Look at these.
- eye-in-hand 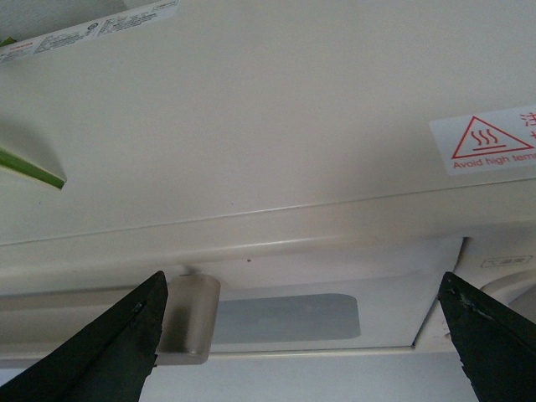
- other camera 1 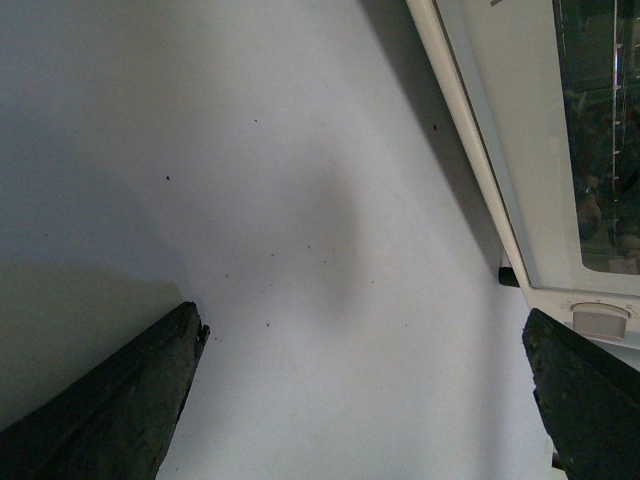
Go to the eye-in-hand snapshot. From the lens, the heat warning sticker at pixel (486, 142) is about 0.094 m away.
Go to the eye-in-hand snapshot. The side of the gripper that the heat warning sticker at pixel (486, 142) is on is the right.
